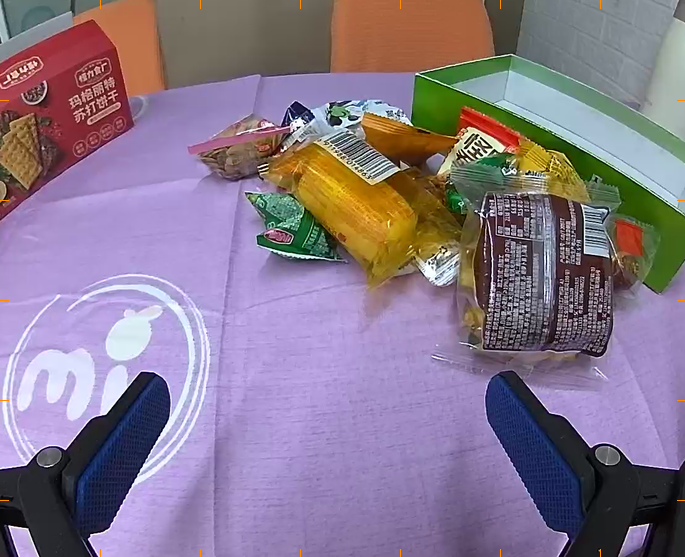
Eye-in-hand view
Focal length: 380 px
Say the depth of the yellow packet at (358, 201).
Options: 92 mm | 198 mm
198 mm
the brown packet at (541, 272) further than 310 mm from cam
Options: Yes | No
No
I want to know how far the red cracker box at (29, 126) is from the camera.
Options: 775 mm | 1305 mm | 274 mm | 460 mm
274 mm
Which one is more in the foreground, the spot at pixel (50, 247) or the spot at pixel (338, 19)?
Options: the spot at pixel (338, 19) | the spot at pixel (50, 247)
the spot at pixel (50, 247)
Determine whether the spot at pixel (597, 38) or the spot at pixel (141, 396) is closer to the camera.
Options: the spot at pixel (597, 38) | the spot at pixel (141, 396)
the spot at pixel (141, 396)
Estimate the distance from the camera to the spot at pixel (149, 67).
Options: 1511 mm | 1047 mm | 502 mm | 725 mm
725 mm
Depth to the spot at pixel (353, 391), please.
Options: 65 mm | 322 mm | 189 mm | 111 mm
189 mm
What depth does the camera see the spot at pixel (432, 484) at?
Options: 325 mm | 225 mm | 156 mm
156 mm
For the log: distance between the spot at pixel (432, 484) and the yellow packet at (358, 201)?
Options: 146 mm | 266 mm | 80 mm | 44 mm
146 mm
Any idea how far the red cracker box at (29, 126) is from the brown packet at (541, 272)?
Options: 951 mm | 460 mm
460 mm
